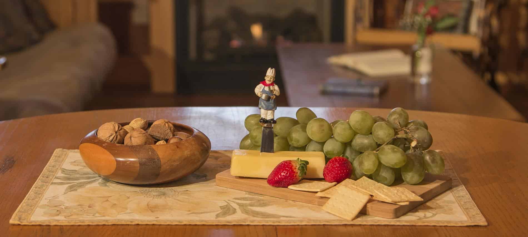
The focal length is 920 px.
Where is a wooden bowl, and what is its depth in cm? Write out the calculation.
Position in the image: (146, 158)
Endpoints: (84, 160), (208, 155)
Size in pixels = √((208 − 84)² + (160 − 155)²) = 124 px
Physical size ≈ 13.3 cm
Depth = focal length × physical size ÷ size in pixels = 920 × 13.3 ÷ 124 = 98.7 cm
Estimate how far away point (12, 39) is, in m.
2.979
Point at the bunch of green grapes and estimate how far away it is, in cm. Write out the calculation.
Position in the image: (358, 142)
Endpoints: (244, 125), (442, 158)
Size in pixels = √((442 − 244)² + (158 − 125)²) = 201 px
Physical size ≈ 22.0 cm
Depth = focal length × physical size ÷ size in pixels = 920 × 22.0 ÷ 201 = 100.7 cm
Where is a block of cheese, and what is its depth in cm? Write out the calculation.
Position in the image: (271, 161)
Endpoints: (232, 163), (323, 162)
Size in pixels = √((323 − 232)² + (163 − 162)²) = 91 px
Physical size ≈ 10.0 cm
Depth = focal length × physical size ÷ size in pixels = 920 × 10.0 ÷ 91 = 101.1 cm
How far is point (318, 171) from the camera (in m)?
0.996
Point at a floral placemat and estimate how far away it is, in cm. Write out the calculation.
Position in the image: (198, 200)
Endpoints: (28, 193), (479, 211)
Size in pixels = √((479 − 28)² + (211 − 193)²) = 451 px
Physical size ≈ 46.9 cm
Depth = focal length × physical size ÷ size in pixels = 920 × 46.9 ÷ 451 = 95.7 cm
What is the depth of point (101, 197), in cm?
96.6
